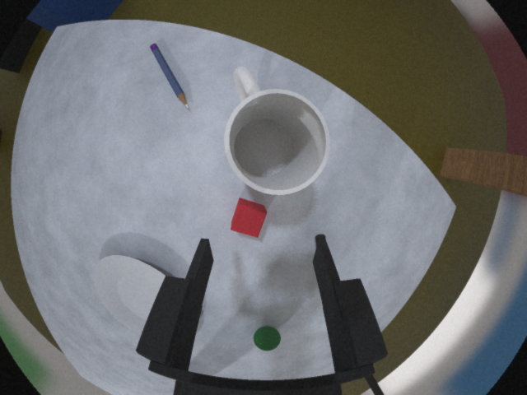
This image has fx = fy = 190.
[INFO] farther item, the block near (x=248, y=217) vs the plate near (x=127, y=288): plate
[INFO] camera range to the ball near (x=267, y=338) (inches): 8.5
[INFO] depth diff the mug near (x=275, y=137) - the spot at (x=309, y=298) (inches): -2.3
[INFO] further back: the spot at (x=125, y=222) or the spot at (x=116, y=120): spot at (x=125, y=222)
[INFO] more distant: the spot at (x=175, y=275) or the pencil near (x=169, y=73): spot at (x=175, y=275)
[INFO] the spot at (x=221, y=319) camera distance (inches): 9.3
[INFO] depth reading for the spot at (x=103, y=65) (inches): 5.4
